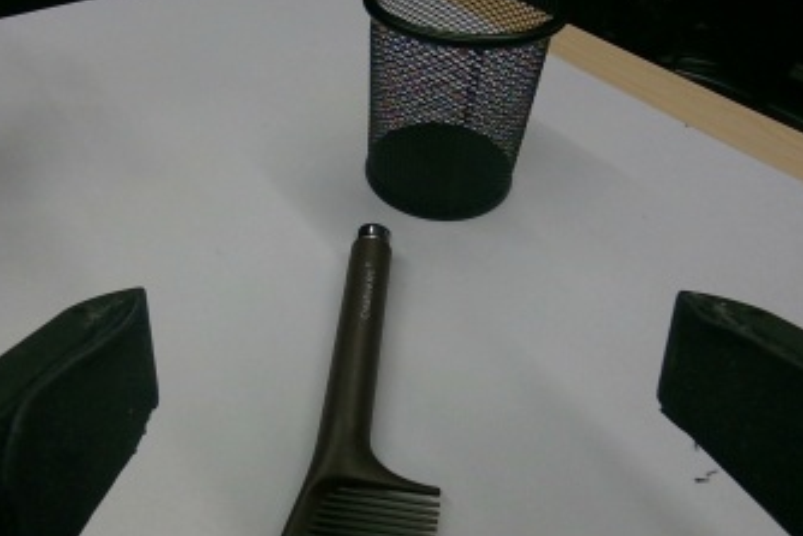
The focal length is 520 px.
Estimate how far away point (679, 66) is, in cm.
170.4
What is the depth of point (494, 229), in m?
0.270
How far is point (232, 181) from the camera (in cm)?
29.5
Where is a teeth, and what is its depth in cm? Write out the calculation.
Pixel: (371, 525)
Edges: (311, 525), (436, 525)
Apparent size = 436 − 311 = 125 px
Actual size ≈ 4.0 cm
Distance from the camera = focal length × actual size / apparent size = 520 × 4.0 / 125 = 16.6 cm
